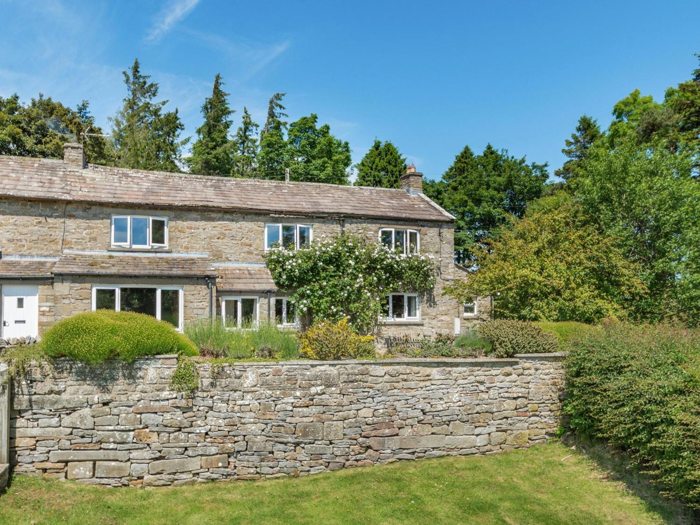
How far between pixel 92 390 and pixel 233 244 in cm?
915

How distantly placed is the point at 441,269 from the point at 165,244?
451 inches

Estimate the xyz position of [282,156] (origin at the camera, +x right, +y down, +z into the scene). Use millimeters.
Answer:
(-5020, -7888, 33750)

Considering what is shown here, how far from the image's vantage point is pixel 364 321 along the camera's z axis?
1788 centimetres

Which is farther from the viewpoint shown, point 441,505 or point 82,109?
point 82,109

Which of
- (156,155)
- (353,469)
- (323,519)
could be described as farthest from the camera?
(156,155)

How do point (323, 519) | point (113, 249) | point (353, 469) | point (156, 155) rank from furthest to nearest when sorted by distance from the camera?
point (156, 155), point (113, 249), point (353, 469), point (323, 519)

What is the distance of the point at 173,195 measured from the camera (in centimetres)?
1755

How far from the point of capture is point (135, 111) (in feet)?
121

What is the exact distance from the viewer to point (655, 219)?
1767 cm

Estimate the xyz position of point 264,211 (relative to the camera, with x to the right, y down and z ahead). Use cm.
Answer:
(-342, -204, 1802)

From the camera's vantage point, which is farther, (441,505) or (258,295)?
(258,295)

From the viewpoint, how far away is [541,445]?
11.3 meters

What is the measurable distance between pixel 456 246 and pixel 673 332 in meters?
25.9

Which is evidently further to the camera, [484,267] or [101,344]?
[484,267]

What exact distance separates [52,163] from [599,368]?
767 inches

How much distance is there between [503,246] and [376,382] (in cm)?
970

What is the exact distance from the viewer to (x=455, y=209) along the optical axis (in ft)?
120

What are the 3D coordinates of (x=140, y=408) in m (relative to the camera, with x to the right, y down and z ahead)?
(-4.26, 2.97, 9.23)

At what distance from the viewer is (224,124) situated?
35625 mm

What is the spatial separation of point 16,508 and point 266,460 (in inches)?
173

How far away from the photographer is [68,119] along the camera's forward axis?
3297cm

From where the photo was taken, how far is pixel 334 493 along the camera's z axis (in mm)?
9062
